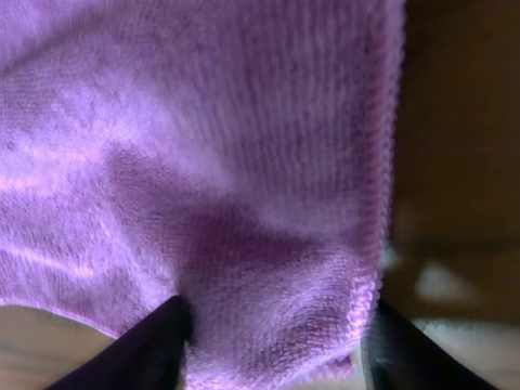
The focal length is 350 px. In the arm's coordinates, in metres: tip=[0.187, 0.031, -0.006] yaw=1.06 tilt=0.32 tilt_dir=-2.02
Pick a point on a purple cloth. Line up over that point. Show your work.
Purple cloth: pixel (161, 129)
Where the gripper would land: (272, 322)
Offset right in the image ≈ -0.031 m
Offset up in the image ≈ 0.049 m
Image right, in the arm's axes = (cos(yaw), sin(yaw)) = (cos(1.06), sin(1.06)) = (0.489, 0.872)
Image up, in the arm's axes = (-sin(yaw), cos(yaw)) = (-0.872, 0.489)
Move = offset right * image right + offset up * image up = -0.031 * (0.489, 0.872) + 0.049 * (-0.872, 0.489) = (-0.058, -0.003) m
Target = tip + move = (0.187, 0.031) + (-0.058, -0.003) = (0.129, 0.028) m
Distance to move = sqrt((-0.058)^2 + (-0.003)^2) = 0.058 m
Lined up before the move (within 0.02 m)? 0.058 >= 0.02, so no
